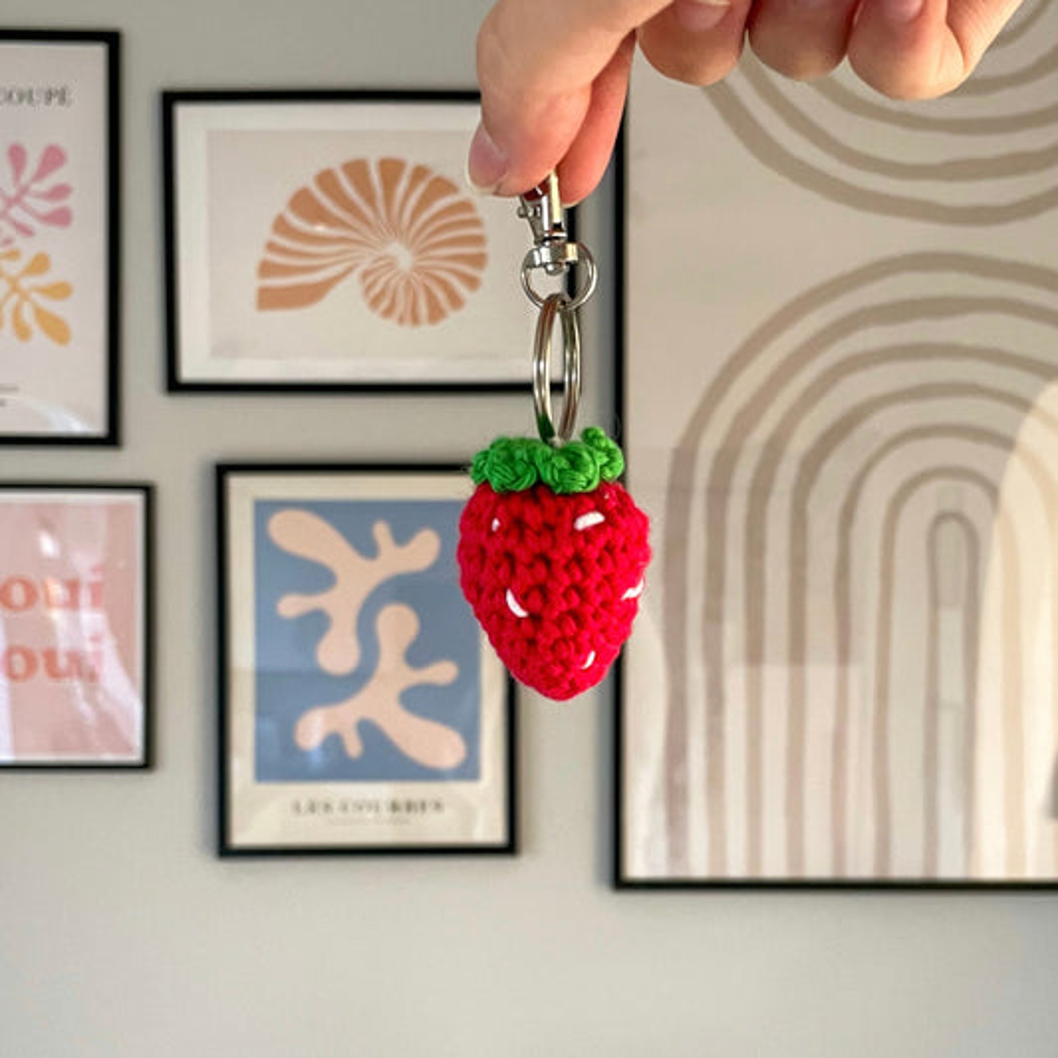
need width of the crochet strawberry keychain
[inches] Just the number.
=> 1.4
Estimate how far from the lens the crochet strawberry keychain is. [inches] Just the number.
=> 14.1
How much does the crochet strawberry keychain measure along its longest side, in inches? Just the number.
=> 4.2
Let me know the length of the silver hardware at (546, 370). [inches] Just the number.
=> 1.2
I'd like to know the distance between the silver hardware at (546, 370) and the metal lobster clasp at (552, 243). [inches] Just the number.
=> 1.2
